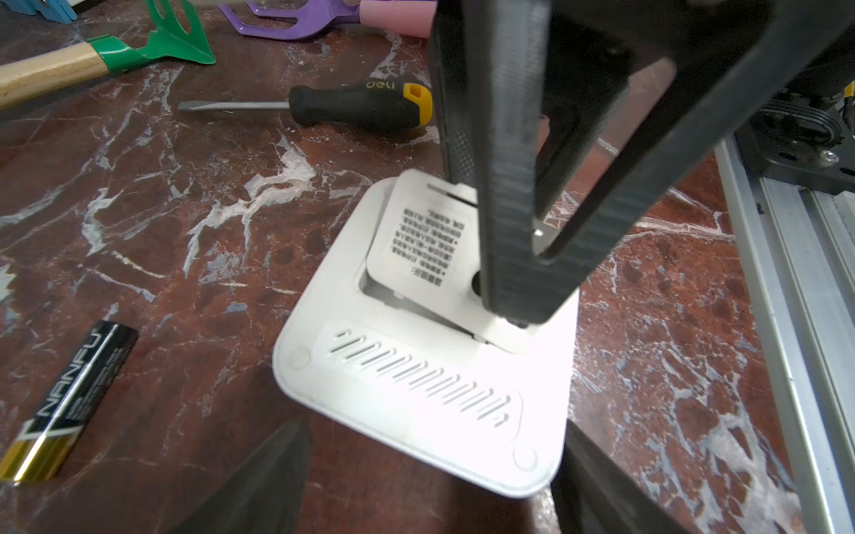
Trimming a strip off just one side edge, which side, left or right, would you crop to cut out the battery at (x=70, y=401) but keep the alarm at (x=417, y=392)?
left
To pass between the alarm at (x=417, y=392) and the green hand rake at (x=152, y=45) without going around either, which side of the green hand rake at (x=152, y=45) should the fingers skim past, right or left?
right
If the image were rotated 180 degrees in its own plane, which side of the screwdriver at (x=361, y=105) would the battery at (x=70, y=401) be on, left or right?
right
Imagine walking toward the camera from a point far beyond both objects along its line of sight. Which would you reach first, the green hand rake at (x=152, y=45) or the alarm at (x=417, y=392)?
the green hand rake
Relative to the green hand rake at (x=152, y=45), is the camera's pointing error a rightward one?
yes
